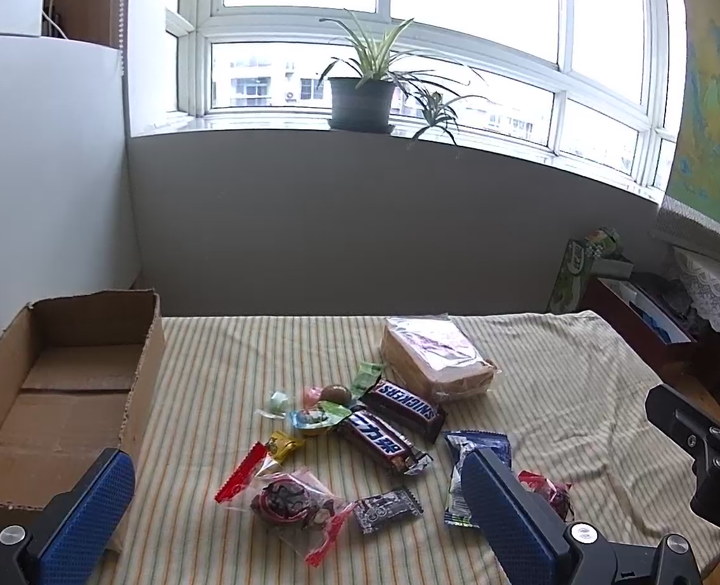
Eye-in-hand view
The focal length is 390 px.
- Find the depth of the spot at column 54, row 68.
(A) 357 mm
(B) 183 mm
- A
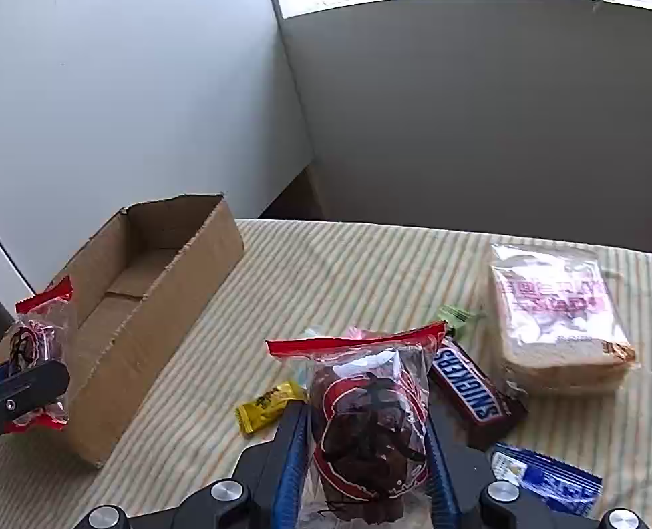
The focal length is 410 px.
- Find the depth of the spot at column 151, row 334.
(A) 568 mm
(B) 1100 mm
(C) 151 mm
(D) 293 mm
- D
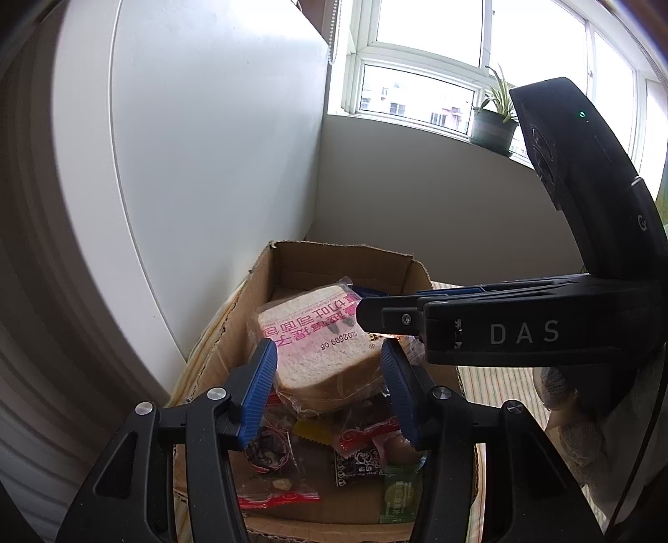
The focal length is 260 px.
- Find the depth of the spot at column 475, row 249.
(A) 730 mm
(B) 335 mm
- A
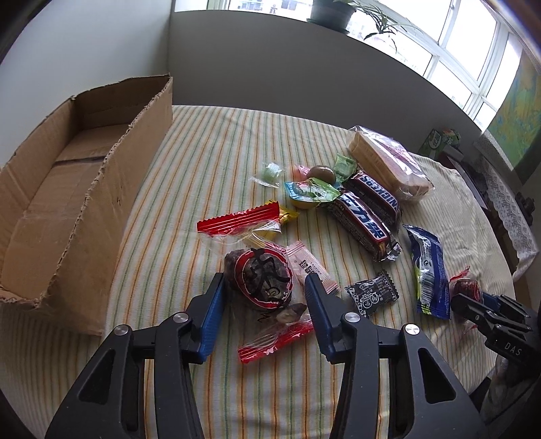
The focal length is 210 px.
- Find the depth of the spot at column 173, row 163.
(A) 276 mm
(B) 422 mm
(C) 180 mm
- C
